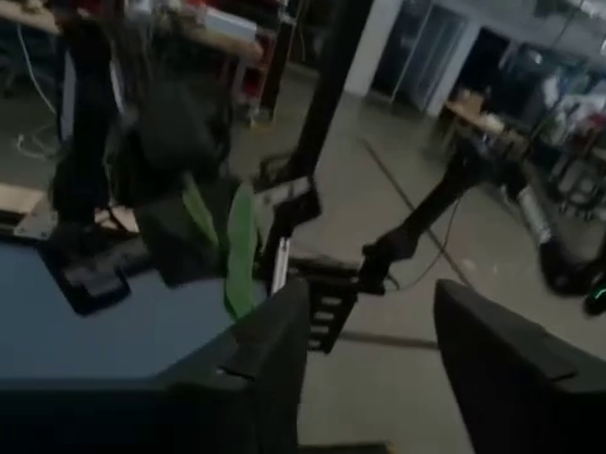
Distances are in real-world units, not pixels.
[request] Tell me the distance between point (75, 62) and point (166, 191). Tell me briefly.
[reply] The distance from point (75, 62) to point (166, 191) is 34.8cm.
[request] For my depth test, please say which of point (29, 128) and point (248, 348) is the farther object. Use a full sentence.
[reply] Of point (29, 128) and point (248, 348), the one sitting further away is point (29, 128).
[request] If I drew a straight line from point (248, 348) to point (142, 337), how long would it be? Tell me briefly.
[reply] Measured in 3D, the distance from point (248, 348) to point (142, 337) is 64.8cm.
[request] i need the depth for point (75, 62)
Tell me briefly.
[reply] In this image, the depth of point (75, 62) is roughly 51.8cm.
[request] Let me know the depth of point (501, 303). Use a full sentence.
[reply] Seen from the camera, point (501, 303) lies at a depth of 287.4cm.
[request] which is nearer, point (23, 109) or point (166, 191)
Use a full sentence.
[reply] When point (23, 109) and point (166, 191) are compared by distance to the camera, the closer is point (166, 191).
